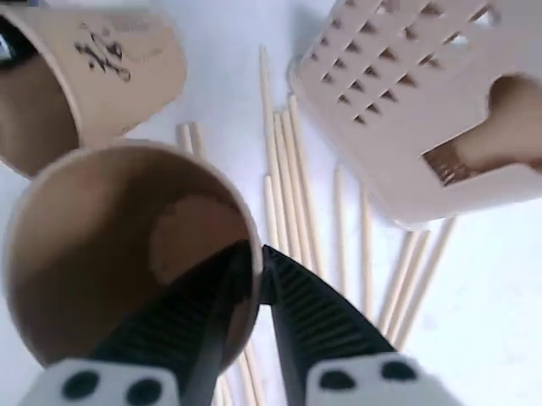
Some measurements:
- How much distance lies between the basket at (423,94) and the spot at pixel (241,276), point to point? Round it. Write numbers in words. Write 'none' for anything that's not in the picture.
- Twelve centimetres
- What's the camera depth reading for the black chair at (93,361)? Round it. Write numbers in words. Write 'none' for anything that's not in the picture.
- none
